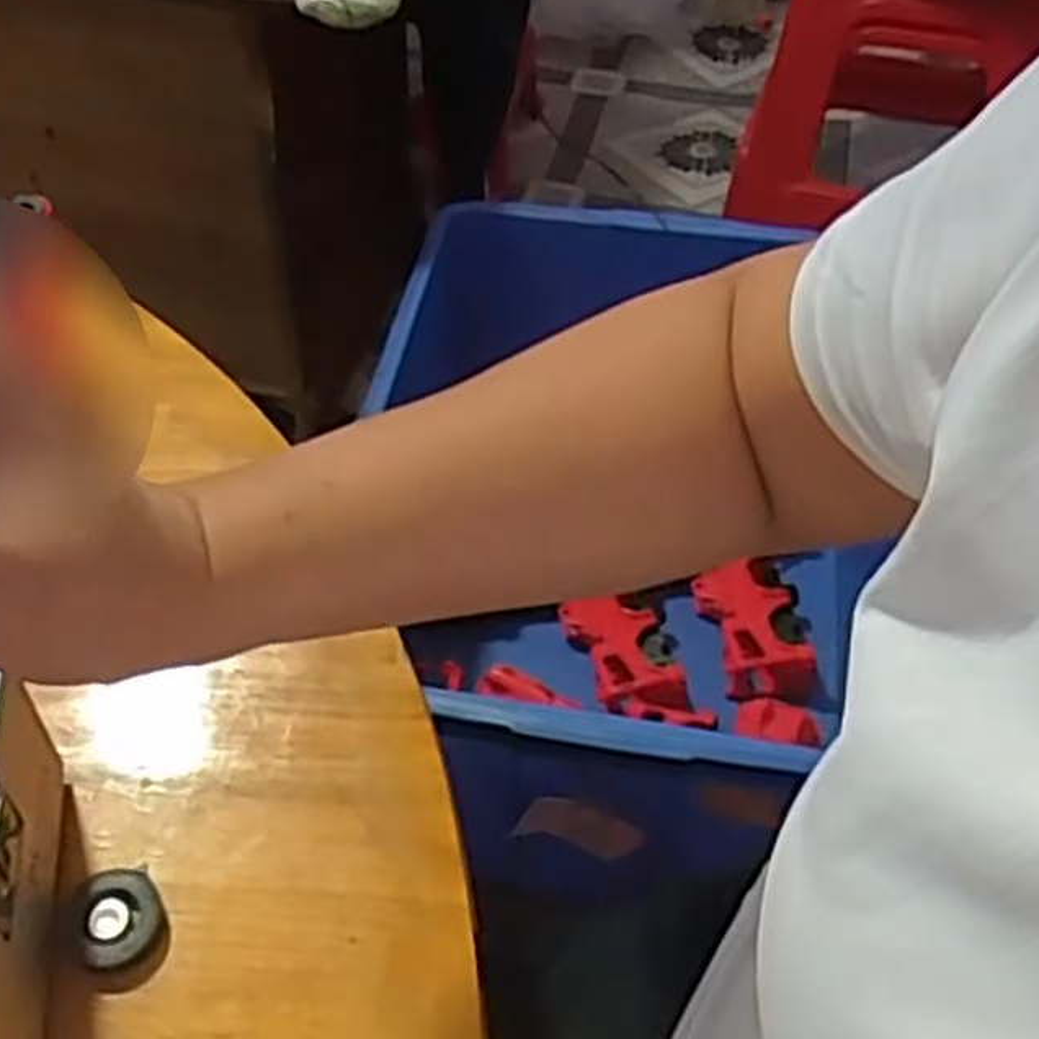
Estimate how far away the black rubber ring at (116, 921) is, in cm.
38.5
